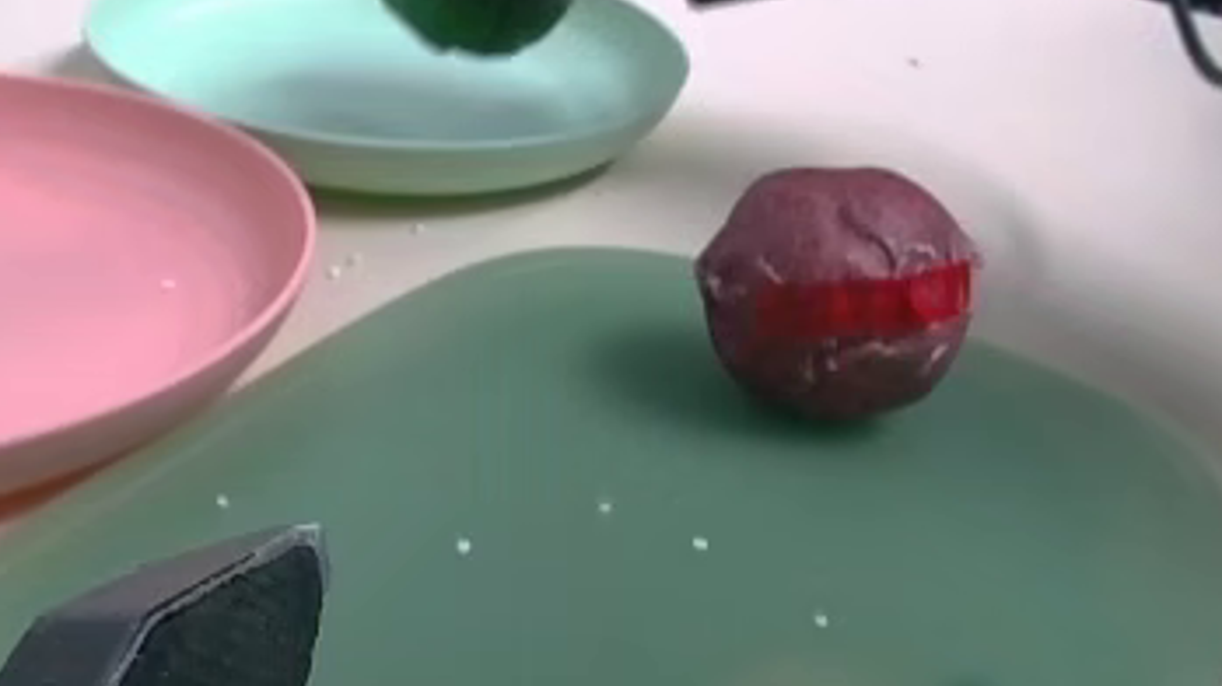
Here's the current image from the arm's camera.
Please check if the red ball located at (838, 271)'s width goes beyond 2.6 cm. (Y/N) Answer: Y.
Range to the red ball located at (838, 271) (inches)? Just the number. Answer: 11.5
